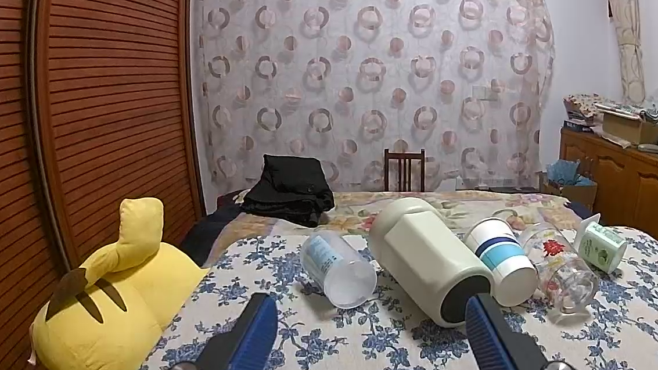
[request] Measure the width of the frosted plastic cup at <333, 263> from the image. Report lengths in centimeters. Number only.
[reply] 5.1
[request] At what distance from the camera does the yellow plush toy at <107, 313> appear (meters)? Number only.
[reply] 0.444
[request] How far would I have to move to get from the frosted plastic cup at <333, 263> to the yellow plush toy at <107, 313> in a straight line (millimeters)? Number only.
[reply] 428
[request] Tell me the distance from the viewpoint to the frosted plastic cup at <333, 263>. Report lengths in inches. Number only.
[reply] 13.2
